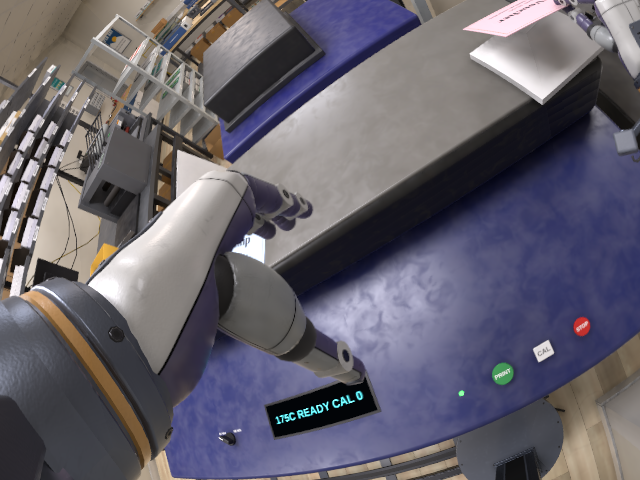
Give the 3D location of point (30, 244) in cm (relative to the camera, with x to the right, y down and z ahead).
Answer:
(-152.7, 2.4, 109.6)

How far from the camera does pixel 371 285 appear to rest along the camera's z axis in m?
0.53

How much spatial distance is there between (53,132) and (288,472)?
236.8 centimetres

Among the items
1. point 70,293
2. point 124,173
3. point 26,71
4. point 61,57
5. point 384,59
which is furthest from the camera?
point 61,57

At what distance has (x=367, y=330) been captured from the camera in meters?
0.51

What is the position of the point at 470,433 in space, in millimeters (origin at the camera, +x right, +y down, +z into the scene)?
(602, 775, 948)

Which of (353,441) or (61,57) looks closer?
(353,441)

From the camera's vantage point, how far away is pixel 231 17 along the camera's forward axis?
3.48 m

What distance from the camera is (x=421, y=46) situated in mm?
457

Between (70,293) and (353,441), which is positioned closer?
(70,293)

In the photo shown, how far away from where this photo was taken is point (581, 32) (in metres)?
0.28

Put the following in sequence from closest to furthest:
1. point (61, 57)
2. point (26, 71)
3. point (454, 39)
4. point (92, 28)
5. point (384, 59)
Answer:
point (454, 39) < point (384, 59) < point (26, 71) < point (61, 57) < point (92, 28)

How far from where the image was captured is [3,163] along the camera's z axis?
1.26 meters

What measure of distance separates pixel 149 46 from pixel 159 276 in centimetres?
724.2

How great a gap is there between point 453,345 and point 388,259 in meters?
0.19

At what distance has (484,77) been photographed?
372 millimetres

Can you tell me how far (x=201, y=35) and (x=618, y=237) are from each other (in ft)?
21.74

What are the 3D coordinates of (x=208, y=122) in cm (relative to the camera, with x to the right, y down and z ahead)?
(-120.7, -127.1, 298.8)

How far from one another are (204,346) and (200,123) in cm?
356.8

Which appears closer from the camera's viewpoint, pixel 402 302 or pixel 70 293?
pixel 70 293

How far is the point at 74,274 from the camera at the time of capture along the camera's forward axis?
4.523 feet

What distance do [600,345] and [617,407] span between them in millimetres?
978

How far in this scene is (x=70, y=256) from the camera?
272.6 centimetres
